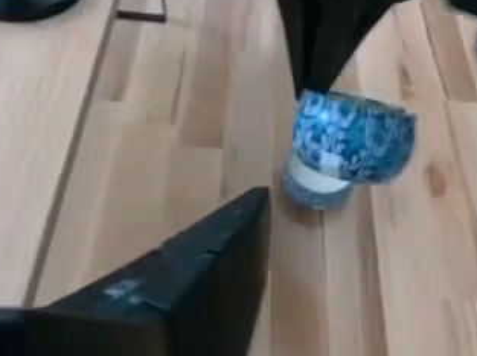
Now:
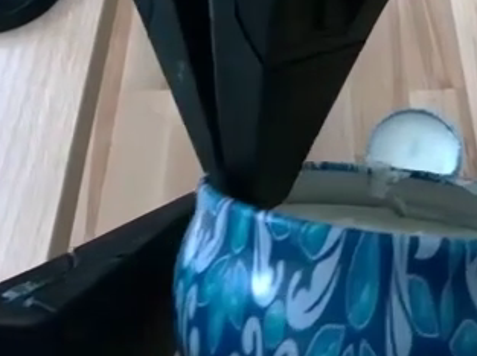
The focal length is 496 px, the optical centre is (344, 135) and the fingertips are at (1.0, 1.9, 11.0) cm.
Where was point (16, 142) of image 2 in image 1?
[33, 105]
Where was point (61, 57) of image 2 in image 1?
[73, 48]
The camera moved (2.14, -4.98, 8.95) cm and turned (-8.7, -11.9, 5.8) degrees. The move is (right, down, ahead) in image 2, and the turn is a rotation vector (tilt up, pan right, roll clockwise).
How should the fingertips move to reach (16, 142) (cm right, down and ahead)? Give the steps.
Match in image 1: (33, 105)
Lens distortion: small
Without the rotation = (33, 105) rotated by (8.7, 11.9, -5.8) degrees = (153, 59)
Disparity in x = 153 − 16 = 137 px
Pixels from centre = 153 − 344 = -191 px
Depth = (focal length × move right − pixels from centre × move ahead) / disparity = (496 × 2.14 − (-191) × 8.95) / 137 = (1061.44 − (-1709.45)) / 137 = 2770.89 / 137 = 20.2 cm
Right of the camera ≈ -13.6 cm
Down from the camera ≈ 0.3 cm
Offset = (right, down, depth) − fingertips = (-13.6, 0.3, 20.2) − (1.0, 1.9, 11.0) = (-14.6, -1.6, 9.2) cm
Would closing now pinch that exact spot? no
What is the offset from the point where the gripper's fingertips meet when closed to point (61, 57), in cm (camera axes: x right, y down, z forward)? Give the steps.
Match in image 1: (73, 48)
Lens distortion: small
Without the rotation = (73, 48) rotated by (8.7, 11.9, -5.8) degrees = (178, 1)
Disparity in x = 178 − 61 = 117 px
Pixels from centre = 178 − 344 = -166 px
Depth = (focal length × move right − pixels from centre × move ahead) / disparity = (496 × 2.14 − (-166) × 8.95) / 117 = (1061.44 − (-1485.7)) / 117 = 2547.14 / 117 = 21.8 cm
Right of the camera ≈ -12.6 cm
Down from the camera ≈ -3.5 cm
Offset = (right, down, depth) − fingertips = (-12.6, -3.5, 21.8) − (1.0, 1.9, 11.0) = (-13.6, -5.4, 10.8) cm
Would closing now pinch that exact spot? no
